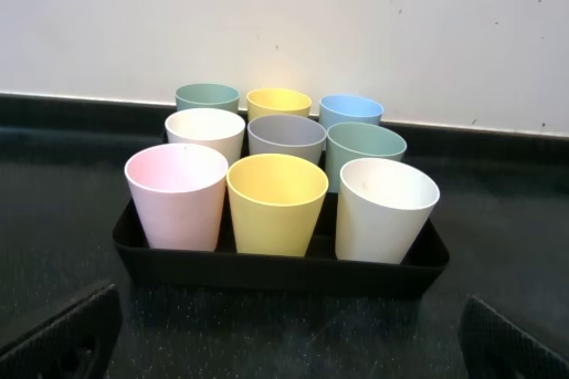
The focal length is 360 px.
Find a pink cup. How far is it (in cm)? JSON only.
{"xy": [175, 171], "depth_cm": 30.4}
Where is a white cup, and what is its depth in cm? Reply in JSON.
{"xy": [388, 192], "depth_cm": 30.6}
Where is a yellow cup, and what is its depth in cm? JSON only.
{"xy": [277, 182], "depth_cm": 29.9}
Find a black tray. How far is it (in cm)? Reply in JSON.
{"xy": [221, 269], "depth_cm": 26.9}
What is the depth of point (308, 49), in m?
0.442
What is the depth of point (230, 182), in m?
0.257
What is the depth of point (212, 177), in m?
0.299
